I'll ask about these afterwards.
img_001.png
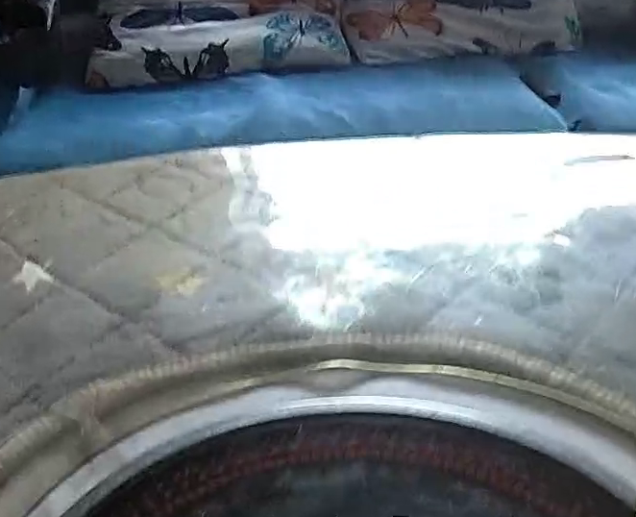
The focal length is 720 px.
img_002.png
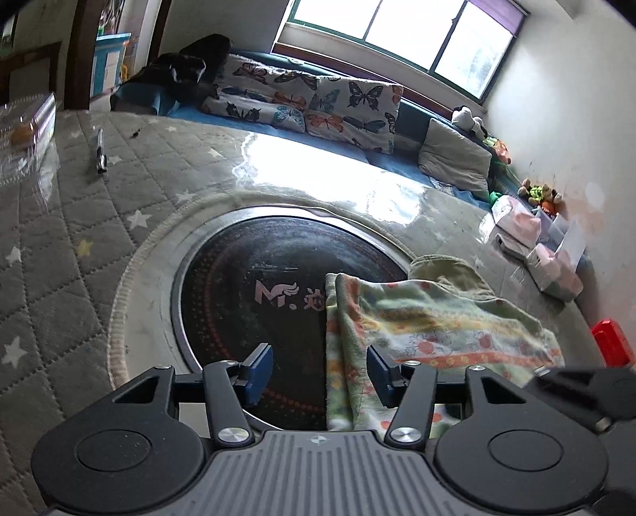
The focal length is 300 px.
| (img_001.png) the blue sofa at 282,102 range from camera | 137.1 cm. |
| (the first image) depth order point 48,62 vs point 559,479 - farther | Point 48,62. |
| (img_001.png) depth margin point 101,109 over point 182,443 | 116.0 cm. |
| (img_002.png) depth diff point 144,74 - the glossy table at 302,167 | 49.6 cm. |
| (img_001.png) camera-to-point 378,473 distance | 23.5 cm. |
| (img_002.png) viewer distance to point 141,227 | 22.9 cm. |
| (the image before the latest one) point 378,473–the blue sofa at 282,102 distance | 120.1 cm. |
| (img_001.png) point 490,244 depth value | 34.6 cm. |
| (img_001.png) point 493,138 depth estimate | 45.1 cm. |
